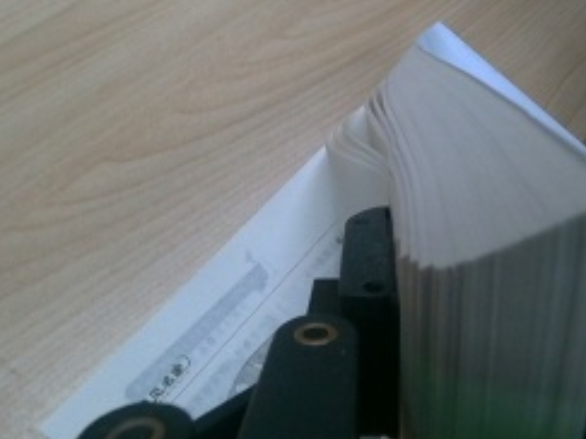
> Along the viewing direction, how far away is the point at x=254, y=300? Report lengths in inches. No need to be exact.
Approx. 7 in
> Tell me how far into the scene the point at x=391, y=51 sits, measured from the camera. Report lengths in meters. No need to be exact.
Approx. 0.22 m
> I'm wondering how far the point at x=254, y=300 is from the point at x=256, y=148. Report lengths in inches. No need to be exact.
Approx. 2 in
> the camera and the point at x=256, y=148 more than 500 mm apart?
No
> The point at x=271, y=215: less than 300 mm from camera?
Yes
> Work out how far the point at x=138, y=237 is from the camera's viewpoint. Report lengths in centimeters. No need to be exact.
Approx. 18 cm
